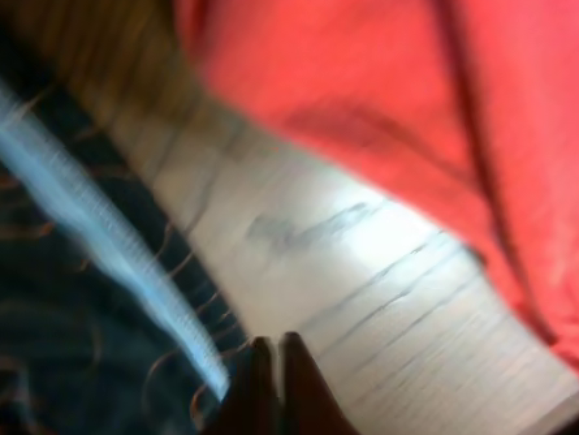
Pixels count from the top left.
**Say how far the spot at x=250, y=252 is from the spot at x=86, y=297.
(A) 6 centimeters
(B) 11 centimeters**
(A)

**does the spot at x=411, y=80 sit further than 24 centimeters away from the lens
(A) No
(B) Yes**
(A)

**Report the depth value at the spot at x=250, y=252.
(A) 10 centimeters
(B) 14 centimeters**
(B)

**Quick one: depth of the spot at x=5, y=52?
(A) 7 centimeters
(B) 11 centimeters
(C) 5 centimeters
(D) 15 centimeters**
(B)

